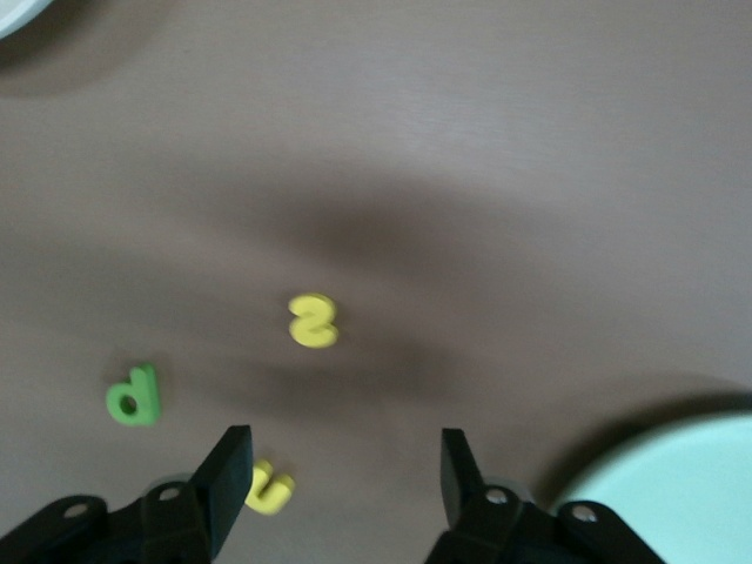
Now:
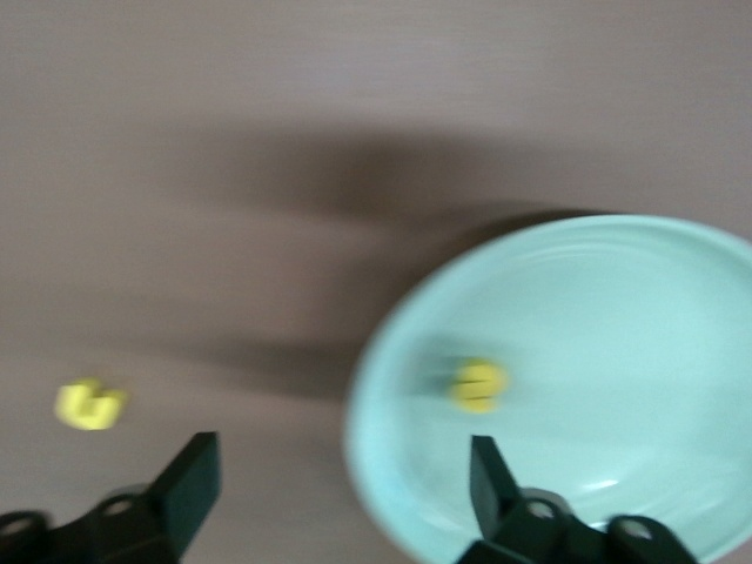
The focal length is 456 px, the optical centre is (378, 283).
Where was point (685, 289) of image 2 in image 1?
out of view
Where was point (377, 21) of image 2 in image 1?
[620, 215]
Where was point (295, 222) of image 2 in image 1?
[501, 359]
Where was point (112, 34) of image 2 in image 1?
[389, 183]
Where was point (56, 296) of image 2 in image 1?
[258, 384]
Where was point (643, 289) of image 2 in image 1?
out of view
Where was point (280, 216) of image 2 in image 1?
[489, 352]
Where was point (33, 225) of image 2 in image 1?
[260, 320]
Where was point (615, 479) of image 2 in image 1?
out of view
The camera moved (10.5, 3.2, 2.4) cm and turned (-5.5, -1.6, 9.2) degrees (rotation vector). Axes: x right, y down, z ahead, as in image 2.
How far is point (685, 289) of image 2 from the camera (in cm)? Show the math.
In image 1: out of view, so can't triangulate
Depth: about 18.9 cm
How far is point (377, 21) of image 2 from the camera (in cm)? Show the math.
In image 1: (620, 215)
Lens distortion: small
Corrected for the turn = (620, 215) rotated by (5.5, 1.6, -9.2) degrees = (624, 127)
Parallax in x = 624 - 377 = 247 px
Pixels from centre = 624 - 378 = 246 px
Depth = (focal length * move right - pixels from centre * move ahead) / parallax = (456 * 10.5 - 246 * 2.4) / 247 = (4788 - 590.4) / 247 = 4197.6 / 247 = 17.0 cm
